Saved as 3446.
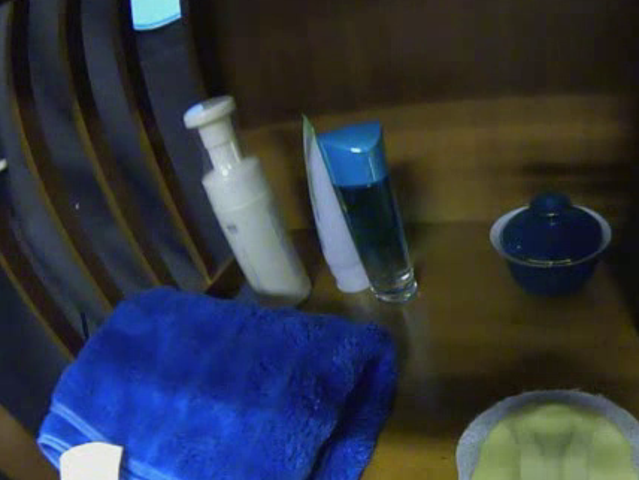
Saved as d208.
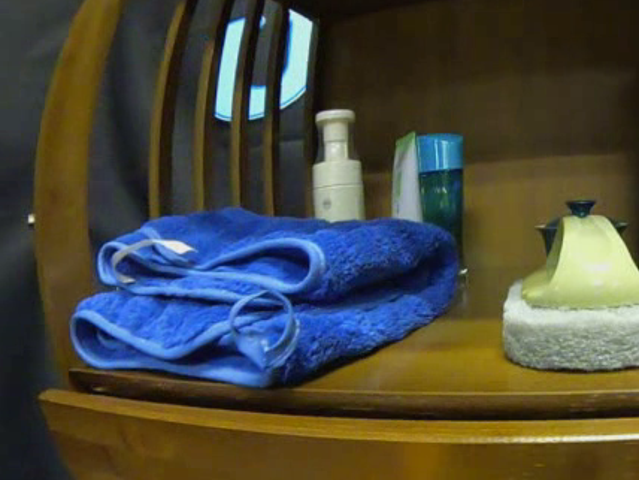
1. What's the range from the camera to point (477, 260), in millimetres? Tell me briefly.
It's about 481 mm away.
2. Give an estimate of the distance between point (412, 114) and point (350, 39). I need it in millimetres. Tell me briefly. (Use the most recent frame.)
Straight line: 151 mm.
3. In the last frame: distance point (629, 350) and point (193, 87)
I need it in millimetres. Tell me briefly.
Straight line: 409 mm.
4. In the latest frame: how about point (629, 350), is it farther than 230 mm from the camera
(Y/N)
N
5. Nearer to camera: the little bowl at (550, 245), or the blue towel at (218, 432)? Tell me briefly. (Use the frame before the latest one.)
The blue towel is closer to the camera.
